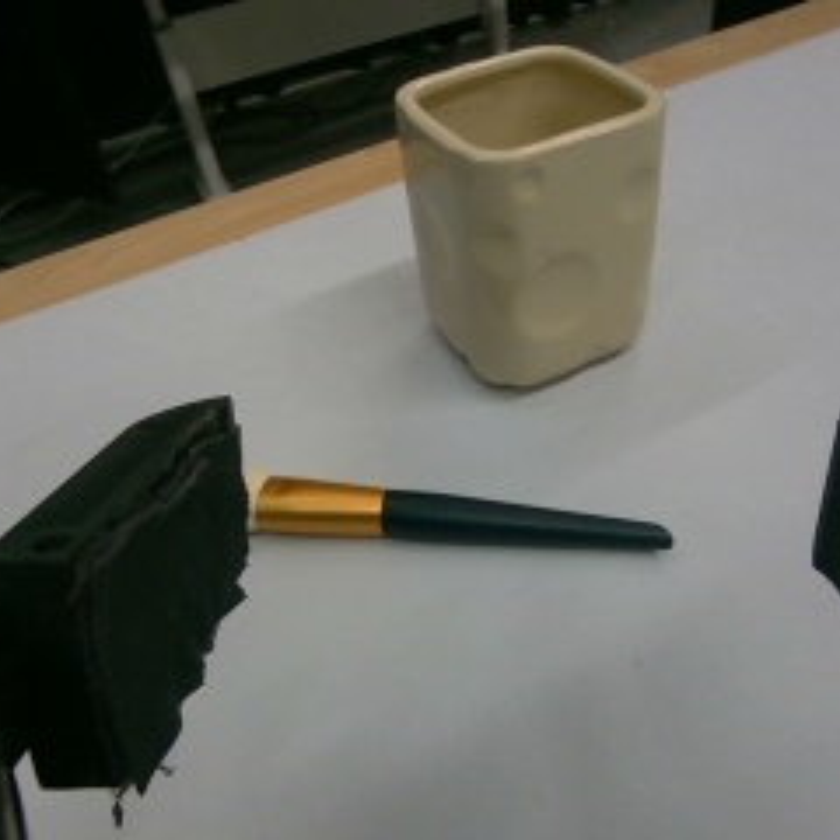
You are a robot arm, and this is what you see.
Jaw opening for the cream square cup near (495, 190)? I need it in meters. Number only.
0.093
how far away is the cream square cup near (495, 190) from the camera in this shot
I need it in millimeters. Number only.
250
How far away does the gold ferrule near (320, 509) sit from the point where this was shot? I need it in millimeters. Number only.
269
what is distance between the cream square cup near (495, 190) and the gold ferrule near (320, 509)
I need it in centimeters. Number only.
12.5
